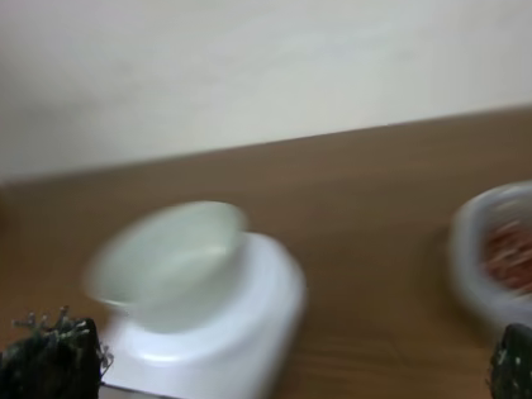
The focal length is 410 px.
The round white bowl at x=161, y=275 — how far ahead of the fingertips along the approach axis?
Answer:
22.7 cm
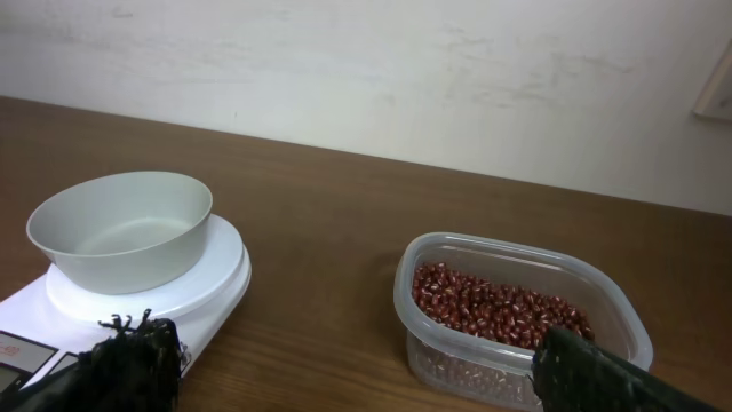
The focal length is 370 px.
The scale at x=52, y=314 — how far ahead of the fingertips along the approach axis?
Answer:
13.4 cm
